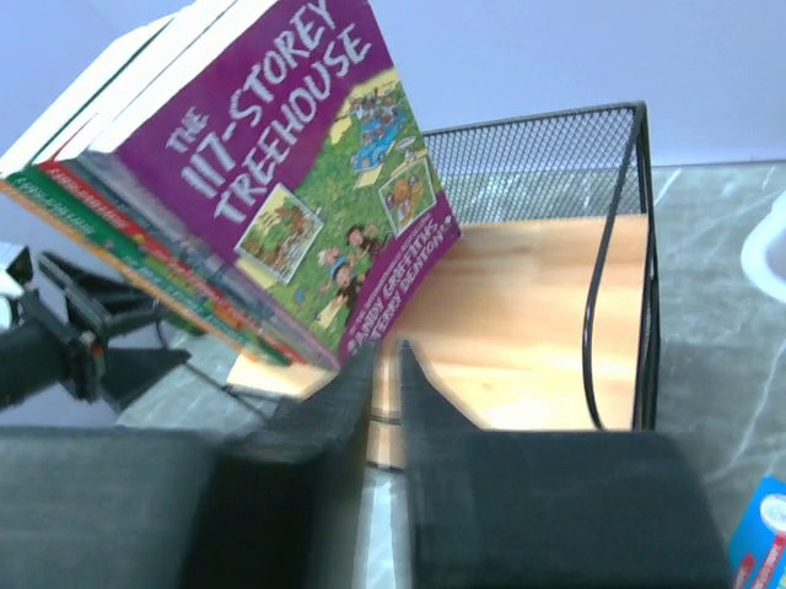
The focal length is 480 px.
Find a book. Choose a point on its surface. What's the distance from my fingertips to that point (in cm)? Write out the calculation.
Where the fingertips would meet: at (385, 351), depth ≈ 14.9 cm
Book: at (274, 140), depth ≈ 22.4 cm
Ahead = object depth - fingertip depth = 22.4 - 14.9 = 7.5 cm
Right of the fingertips ≈ -5.4 cm
Down from the fingertips ≈ -8.9 cm
Straight-line distance = √(ahead² + right² + down²) = √(7.5² + (-5.4)² + (-8.9)²) = 12.8 cm
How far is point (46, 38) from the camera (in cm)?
58.9
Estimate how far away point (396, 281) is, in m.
0.32
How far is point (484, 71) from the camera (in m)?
0.53
